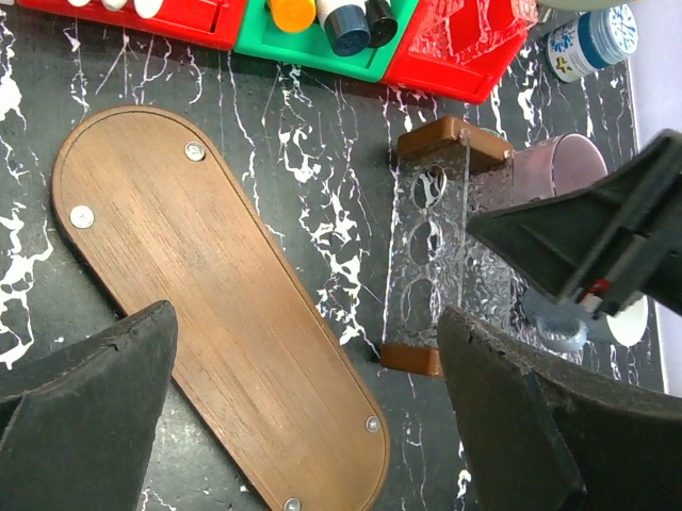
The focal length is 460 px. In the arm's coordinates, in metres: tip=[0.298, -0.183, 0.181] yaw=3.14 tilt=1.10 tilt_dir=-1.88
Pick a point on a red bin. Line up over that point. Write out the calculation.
Red bin: at (200, 21)
Spot straight below the gripper: (174, 318)
Gap right in the picture: about -0.002 m
Gap up in the picture: about 0.178 m
Picture right, in the arm's axes = (cos(yaw), sin(yaw)) = (cos(3.14), sin(3.14)) = (-1.000, 0.002)
Picture up, in the arm's axes = (-sin(yaw), cos(yaw)) = (-0.002, -1.000)
Move = gap right * picture right + gap up * picture up = -0.002 * (-1.000, 0.002) + 0.178 * (-0.002, -1.000) = (0.002, -0.178) m
New position = tip + move = (0.298, -0.183) + (0.002, -0.178) = (0.300, -0.361) m
Length of the move = sqrt(0.002^2 + (-0.178)^2) = 0.178 m
Lined up already (within 0.02 m)? 0.178 >= 0.02, so no
